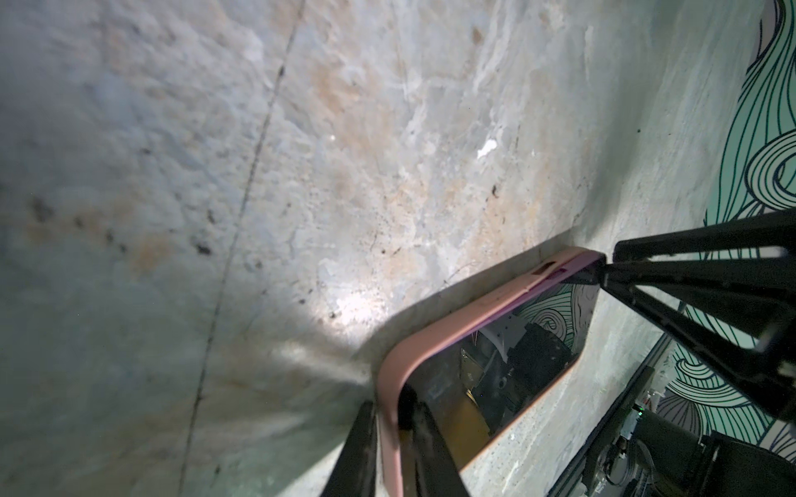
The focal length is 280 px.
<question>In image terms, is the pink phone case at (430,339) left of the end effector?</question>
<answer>no</answer>
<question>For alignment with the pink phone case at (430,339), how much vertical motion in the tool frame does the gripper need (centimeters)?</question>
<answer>up: 2.2 cm</answer>
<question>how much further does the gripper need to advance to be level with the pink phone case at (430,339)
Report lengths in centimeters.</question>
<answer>1.1 cm</answer>
